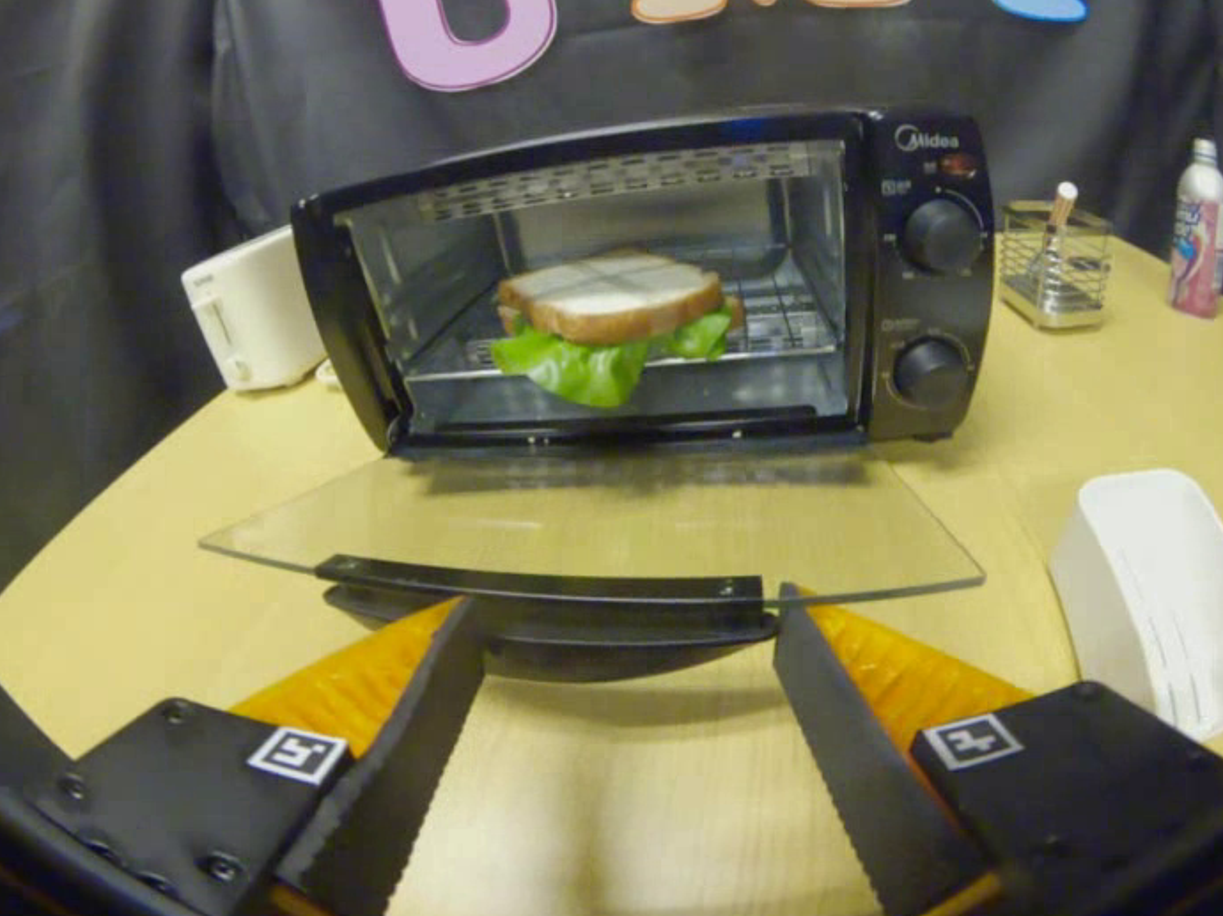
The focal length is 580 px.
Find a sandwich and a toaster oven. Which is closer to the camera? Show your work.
Sandwich: at (614, 310), depth: about 26.9 cm
Toaster oven: at (835, 381), depth: about 29.6 cm
Depths: 26.9 < 29.6
Answer: sandwich
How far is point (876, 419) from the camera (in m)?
0.276
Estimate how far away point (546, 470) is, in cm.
34.0
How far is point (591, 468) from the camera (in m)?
0.332
